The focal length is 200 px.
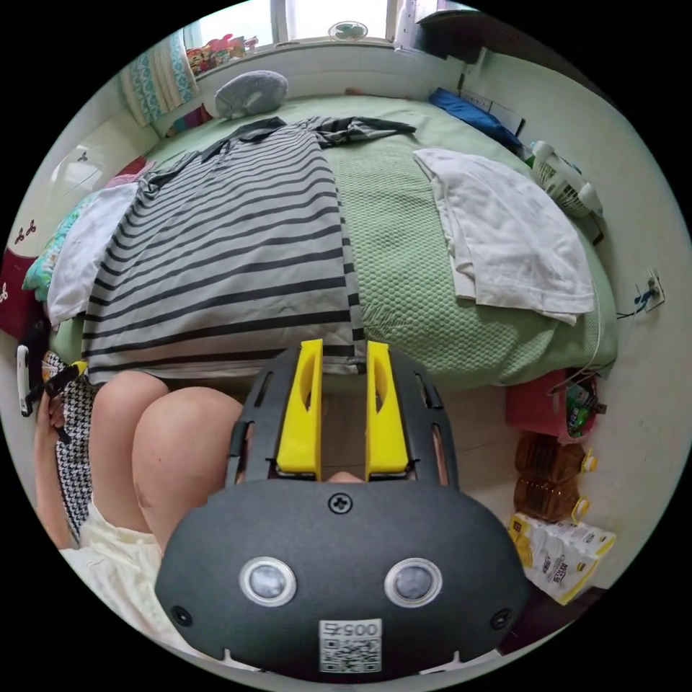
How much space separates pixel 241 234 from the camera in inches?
9.14

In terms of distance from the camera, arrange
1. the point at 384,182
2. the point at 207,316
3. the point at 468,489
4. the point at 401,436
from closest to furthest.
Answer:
the point at 401,436 → the point at 207,316 → the point at 384,182 → the point at 468,489

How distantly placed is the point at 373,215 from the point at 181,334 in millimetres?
306

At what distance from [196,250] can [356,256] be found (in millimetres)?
239

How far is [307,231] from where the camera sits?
0.739 ft

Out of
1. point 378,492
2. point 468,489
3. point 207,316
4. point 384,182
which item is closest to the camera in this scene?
point 378,492

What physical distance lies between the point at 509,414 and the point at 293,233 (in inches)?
36.55

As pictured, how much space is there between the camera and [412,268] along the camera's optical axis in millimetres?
232

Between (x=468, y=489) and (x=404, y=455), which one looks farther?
(x=468, y=489)

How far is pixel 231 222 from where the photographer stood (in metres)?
0.24

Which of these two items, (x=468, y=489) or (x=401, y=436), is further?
(x=468, y=489)

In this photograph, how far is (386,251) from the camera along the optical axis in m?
0.24

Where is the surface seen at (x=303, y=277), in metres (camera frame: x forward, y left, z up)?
(0.212, 0.051, 0.081)

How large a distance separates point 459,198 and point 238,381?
16.20 inches

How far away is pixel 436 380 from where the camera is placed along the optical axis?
258 millimetres

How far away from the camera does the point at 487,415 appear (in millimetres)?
670

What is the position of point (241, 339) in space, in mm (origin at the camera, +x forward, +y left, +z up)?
(210, 122, 14)

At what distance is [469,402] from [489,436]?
0.584 ft

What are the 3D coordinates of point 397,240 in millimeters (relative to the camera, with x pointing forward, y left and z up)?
(242, -64, 148)

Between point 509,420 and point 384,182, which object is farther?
point 509,420

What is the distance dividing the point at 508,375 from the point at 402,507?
303mm

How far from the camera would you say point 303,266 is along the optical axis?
213 millimetres

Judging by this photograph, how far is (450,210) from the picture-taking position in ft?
0.80
